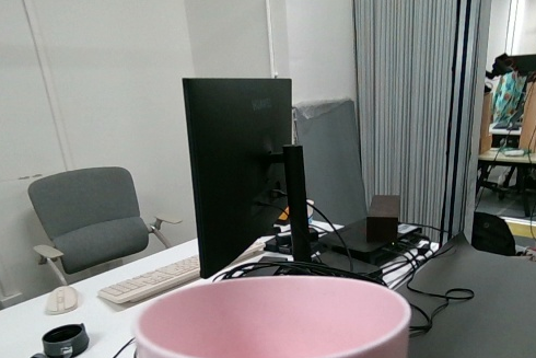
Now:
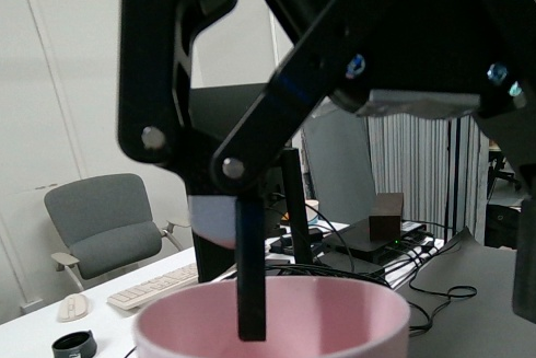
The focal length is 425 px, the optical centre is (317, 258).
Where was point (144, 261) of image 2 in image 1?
[130, 256]
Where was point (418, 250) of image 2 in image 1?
[414, 252]
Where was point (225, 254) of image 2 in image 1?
[223, 250]
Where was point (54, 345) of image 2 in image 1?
[44, 337]
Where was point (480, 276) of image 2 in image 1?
[476, 279]
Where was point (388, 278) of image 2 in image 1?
[386, 279]
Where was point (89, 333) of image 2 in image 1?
[81, 326]
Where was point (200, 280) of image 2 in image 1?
[202, 274]
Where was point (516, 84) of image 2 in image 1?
moved
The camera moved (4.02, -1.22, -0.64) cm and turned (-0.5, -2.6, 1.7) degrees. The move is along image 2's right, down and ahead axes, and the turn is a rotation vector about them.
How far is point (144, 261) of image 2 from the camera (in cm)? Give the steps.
Match in image 1: (130, 256)
Lens distortion: small
With the camera's turn undone = (130, 256) rotated by (0.5, 2.6, -1.7) degrees = (153, 258)
Shift in x = 153 - 144 = 9 px, too small to triangulate
Depth ≈ 215.5 cm
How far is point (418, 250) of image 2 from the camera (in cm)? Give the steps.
Match in image 1: (414, 252)
Lens distortion: small
With the camera's turn undone = (414, 252) rotated by (0.5, 2.6, -1.7) degrees = (434, 245)
Shift in x = 434 - 418 = 16 px
Pixels from centre = 434 - 317 = 117 px
Depth = (focal length · move right - pixels from centre · move ahead) / shift = (425 · 4.02 - 117 · (-0.64)) / 16 = (1708.5 - (-74.88)) / 16 = 1783.38 / 16 = 111.5 cm
